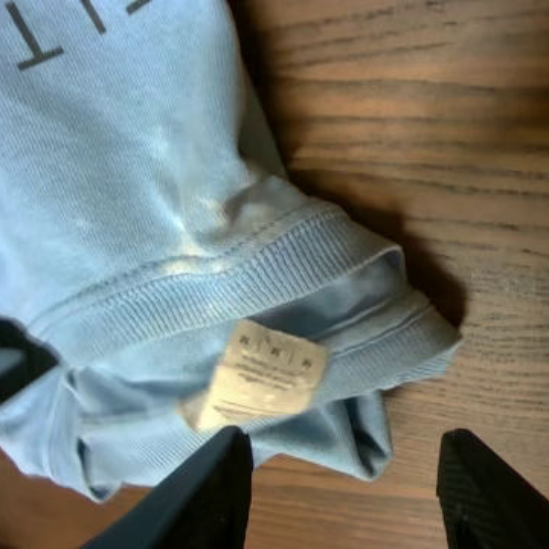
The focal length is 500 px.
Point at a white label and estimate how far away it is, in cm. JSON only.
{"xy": [272, 365], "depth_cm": 15.0}
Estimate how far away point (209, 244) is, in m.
0.143
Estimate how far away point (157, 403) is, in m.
0.173
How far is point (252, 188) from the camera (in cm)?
13.8
